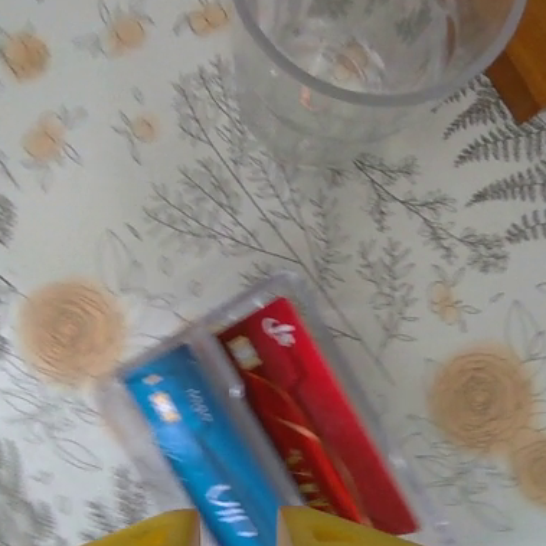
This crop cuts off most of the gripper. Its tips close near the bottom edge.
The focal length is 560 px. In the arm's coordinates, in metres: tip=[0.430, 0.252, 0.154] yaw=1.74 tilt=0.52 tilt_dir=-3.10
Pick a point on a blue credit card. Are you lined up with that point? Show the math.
Blue credit card: pixel (195, 432)
Spot straight below the gripper: (216, 449)
Error right in the picture: about -0.007 m
Error up in the picture: about 0.005 m
Picture right, in the arm's axes = (cos(yaw), sin(yaw)) = (cos(1.74), sin(1.74)) = (-0.168, 0.986)
Picture up, in the arm's axes = (-sin(yaw), cos(yaw)) = (-0.986, -0.168)
Move = error right * picture right + error up * picture up = -0.007 * (-0.168, 0.986) + 0.005 * (-0.986, -0.168) = (-0.004, -0.008) m
Target = tip + move = (0.430, 0.252) + (-0.004, -0.008) = (0.426, 0.244) m
Length of the move = sqrt((-0.004)^2 + (-0.008)^2) = 0.009 m
Lined up (within 0.02 m)? 0.009 < 0.02, so yes
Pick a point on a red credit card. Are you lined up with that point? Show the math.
Red credit card: pixel (297, 399)
Spot straight below the gripper: (216, 449)
Error right in the picture: about 0.026 m
Error up in the picture: about 0.016 m
Picture right, in the arm's axes = (cos(yaw), sin(yaw)) = (cos(1.74), sin(1.74)) = (-0.168, 0.986)
Picture up, in the arm's axes = (-sin(yaw), cos(yaw)) = (-0.986, -0.168)
Move = error right * picture right + error up * picture up = 0.026 * (-0.168, 0.986) + 0.016 * (-0.986, -0.168) = (-0.020, 0.023) m
Target = tip + move = (0.430, 0.252) + (-0.020, 0.023) = (0.410, 0.275) m
Length of the move = sqrt((-0.020)^2 + 0.023^2) = 0.030 m
Lined up (within 0.02 m)? 0.030 >= 0.02, so no
